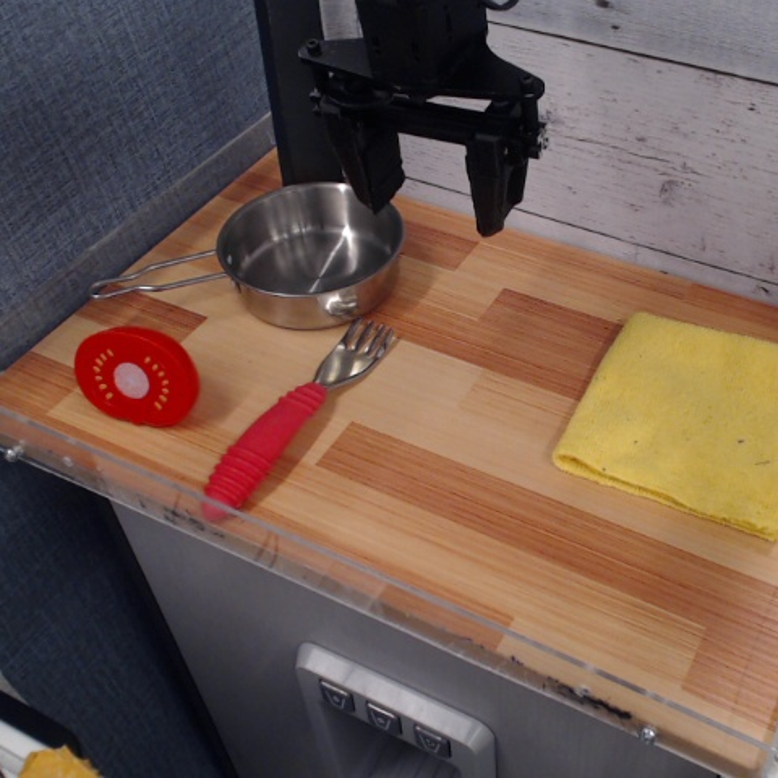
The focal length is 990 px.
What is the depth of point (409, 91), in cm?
36.2
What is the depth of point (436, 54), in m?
0.35
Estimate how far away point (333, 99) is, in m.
0.39
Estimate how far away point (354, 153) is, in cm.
39.7
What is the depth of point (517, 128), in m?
0.37
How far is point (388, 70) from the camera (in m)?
0.36
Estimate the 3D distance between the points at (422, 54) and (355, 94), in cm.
5.2
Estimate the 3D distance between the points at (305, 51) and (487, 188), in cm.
9.0
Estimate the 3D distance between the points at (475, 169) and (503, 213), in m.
0.02
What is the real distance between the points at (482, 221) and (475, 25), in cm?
7.4
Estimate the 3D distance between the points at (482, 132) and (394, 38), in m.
0.04
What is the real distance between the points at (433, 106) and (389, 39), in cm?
3.8
